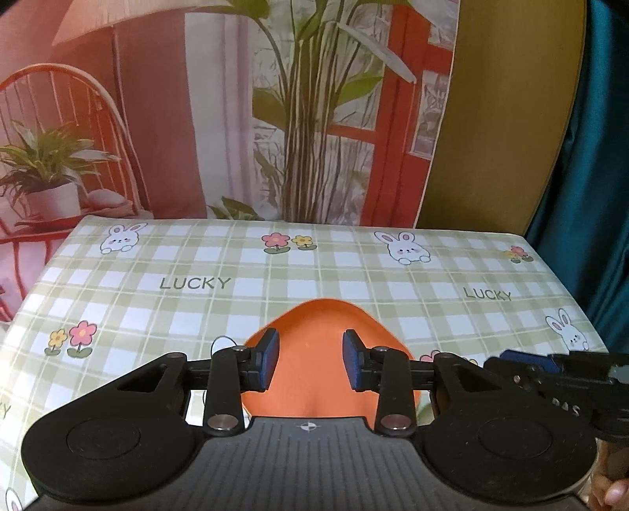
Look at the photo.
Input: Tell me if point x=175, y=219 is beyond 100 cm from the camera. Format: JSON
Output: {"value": false}
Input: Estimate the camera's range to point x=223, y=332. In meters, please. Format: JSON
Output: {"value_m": 0.310}
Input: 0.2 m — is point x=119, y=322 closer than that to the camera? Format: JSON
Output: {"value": false}
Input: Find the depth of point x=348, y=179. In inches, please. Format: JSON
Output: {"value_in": 19.0}
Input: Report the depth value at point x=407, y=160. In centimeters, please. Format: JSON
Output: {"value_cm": 45.9}
